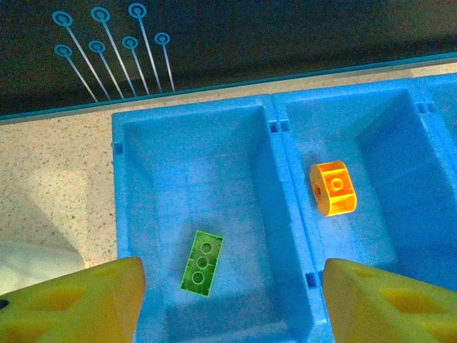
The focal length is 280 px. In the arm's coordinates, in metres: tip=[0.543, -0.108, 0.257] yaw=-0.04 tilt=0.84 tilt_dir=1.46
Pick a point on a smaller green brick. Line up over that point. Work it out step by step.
Smaller green brick: pixel (203, 256)
Spot straight below the gripper: (216, 275)
Gap right in the picture ~ -0.015 m
Gap up in the picture ~ 0.019 m
Picture right, in the arm's axes = (cos(yaw), sin(yaw)) = (cos(-0.04), sin(-0.04)) = (0.999, -0.040)
Picture up, in the arm's axes = (-sin(yaw), cos(yaw)) = (0.040, 0.999)
Move = gap right * picture right + gap up * picture up = -0.015 * (0.999, -0.040) + 0.019 * (0.040, 0.999) = (-0.014, 0.020) m
New position = tip + move = (0.543, -0.108) + (-0.014, 0.020) = (0.529, -0.088) m
Length of the move = sqrt((-0.014)**2 + 0.020**2) = 0.024 m
Lined up already (within 0.02 m)? 0.024 >= 0.02, so no
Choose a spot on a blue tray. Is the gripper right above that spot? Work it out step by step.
Blue tray: pixel (219, 168)
Spot straight below the gripper: (216, 275)
Gap right in the picture ~ 0.001 m
Gap up in the picture ~ 0.128 m
Picture right, in the arm's axes = (cos(yaw), sin(yaw)) = (cos(-0.04), sin(-0.04)) = (0.999, -0.040)
Picture up, in the arm's axes = (-sin(yaw), cos(yaw)) = (0.040, 0.999)
Move = gap right * picture right + gap up * picture up = 0.001 * (0.999, -0.040) + 0.128 * (0.040, 0.999) = (0.006, 0.128) m
New position = tip + move = (0.543, -0.108) + (0.006, 0.128) = (0.549, 0.020) m
Length of the move = sqrt(0.006**2 + 0.128**2) = 0.128 m
Lined up (within 0.02 m)? 0.128 >= 0.02, so no
